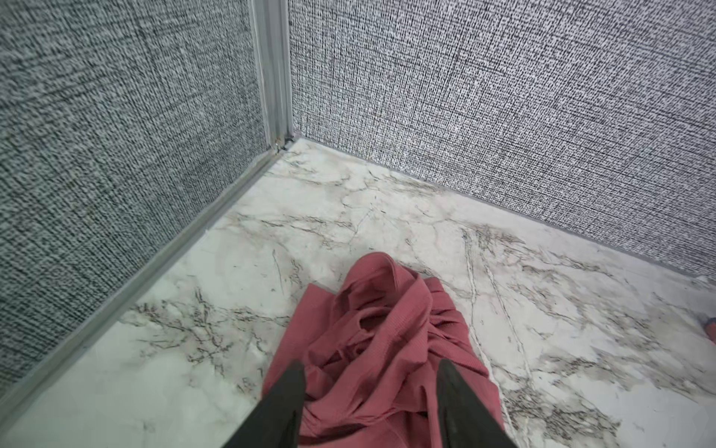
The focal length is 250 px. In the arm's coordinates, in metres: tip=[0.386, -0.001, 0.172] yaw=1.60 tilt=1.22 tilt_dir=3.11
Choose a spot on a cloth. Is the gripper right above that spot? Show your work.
Cloth: pixel (369, 338)
Going straight down, the gripper lands at: (334, 429)
Offset right in the picture ≈ 0.025 m
Offset up in the picture ≈ 0.057 m
Picture right, in the arm's axes = (cos(yaw), sin(yaw)) = (cos(1.60), sin(1.60)) = (-0.029, 1.000)
Picture up, in the arm's axes = (-sin(yaw), cos(yaw)) = (-1.000, -0.029)
Move = offset right × picture right + offset up × picture up = 0.025 × (-0.029, 1.000) + 0.057 × (-1.000, -0.029) = (-0.058, 0.023) m
Goal = tip + move = (0.386, -0.001) + (-0.058, 0.023) = (0.328, 0.022) m
Distance to move = √((-0.058)² + 0.023²) = 0.062 m
Lined up (within 0.02 m)? 0.062 ≥ 0.02, so no
